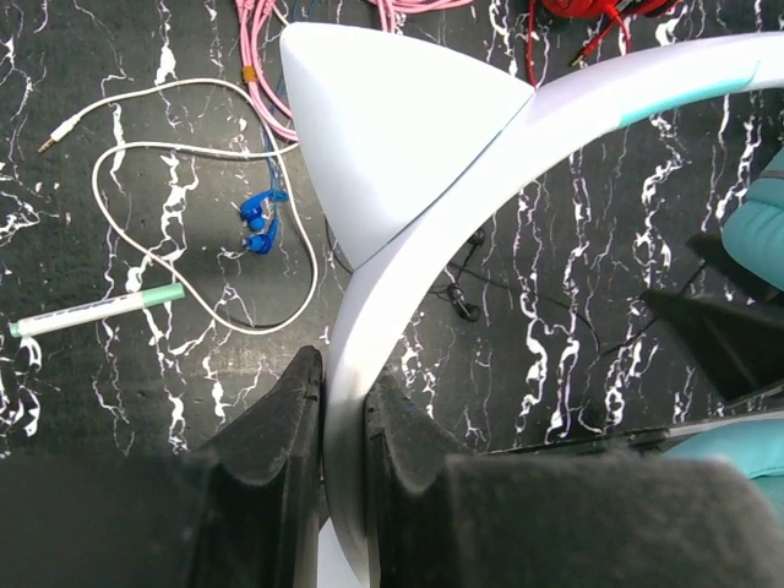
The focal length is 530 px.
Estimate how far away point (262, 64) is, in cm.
41.3
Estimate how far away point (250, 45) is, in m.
0.401
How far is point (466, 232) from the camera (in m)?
0.099
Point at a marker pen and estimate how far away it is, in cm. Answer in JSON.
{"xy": [102, 309], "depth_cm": 39.6}
